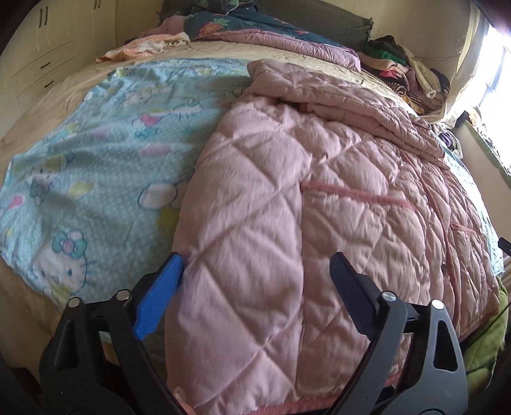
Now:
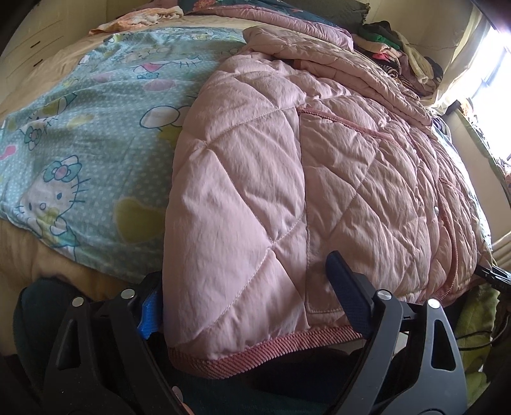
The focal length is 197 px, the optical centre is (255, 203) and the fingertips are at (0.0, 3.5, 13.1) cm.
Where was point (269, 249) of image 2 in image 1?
[258, 350]
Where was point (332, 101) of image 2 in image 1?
[340, 163]
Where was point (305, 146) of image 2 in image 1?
[307, 235]
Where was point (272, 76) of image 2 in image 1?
[274, 139]
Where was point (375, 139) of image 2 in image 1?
[383, 209]
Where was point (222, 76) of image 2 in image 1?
[219, 143]
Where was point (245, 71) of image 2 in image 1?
[244, 134]
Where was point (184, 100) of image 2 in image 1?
[182, 172]
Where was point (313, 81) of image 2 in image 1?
[320, 134]
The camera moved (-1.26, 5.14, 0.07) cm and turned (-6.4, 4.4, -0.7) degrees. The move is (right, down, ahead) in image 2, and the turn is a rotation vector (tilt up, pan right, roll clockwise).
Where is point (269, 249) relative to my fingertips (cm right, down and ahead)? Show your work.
Same point in image 1: (258, 350)
Lens distortion: too large to triangulate
Estimated depth ≈ 9.8 cm
Right of the camera = (x - centre x) * depth / focal length = (269 - 255) * 9.8 / 197 = 0.7 cm
Down from the camera = (y - centre y) * depth / focal length = (249 - 203) * 9.8 / 197 = 2.3 cm
From the fingertips = (right, down, depth) - fingertips = (0.7, 2.3, 9.8) - (0.0, 3.5, 13.1) = (0.7, -1.2, -3.3) cm
Is that point where the fingertips would close? no
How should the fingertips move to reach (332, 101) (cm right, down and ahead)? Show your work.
Same point in image 1: (340, 163)
Lens distortion: too large to triangulate
Estimated depth ≈ 18.5 cm
Right of the camera ≈ 8.6 cm
Down from the camera ≈ -11.2 cm
From the fingertips = (right, down, depth) - fingertips = (8.6, -11.2, 18.5) - (0.0, 3.5, 13.1) = (8.6, -14.7, 5.4) cm
Is that point where the fingertips would close? no
